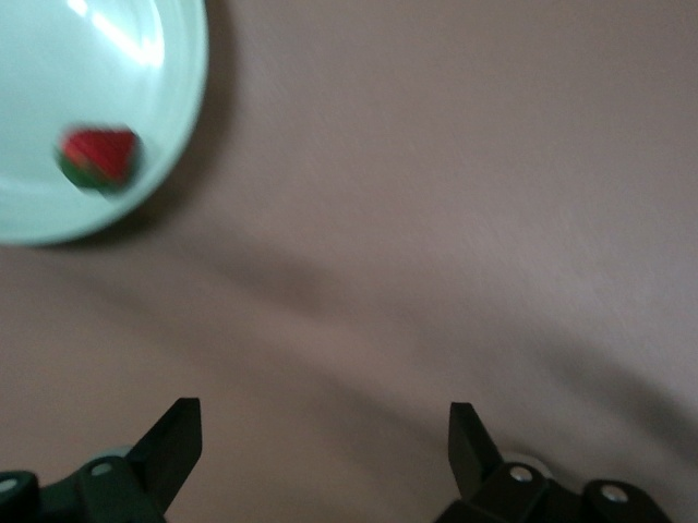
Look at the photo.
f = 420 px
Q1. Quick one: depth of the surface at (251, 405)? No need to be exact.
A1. 26cm

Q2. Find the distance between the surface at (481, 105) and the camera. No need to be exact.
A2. 23cm

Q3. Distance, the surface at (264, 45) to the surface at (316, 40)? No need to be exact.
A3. 3cm

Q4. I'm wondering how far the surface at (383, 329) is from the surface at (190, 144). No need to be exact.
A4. 15cm

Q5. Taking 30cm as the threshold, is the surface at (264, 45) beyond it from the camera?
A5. No

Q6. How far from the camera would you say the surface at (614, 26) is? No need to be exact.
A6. 22cm

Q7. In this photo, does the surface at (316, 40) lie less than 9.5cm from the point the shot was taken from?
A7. No

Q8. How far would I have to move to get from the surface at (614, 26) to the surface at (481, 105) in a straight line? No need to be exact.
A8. 8cm

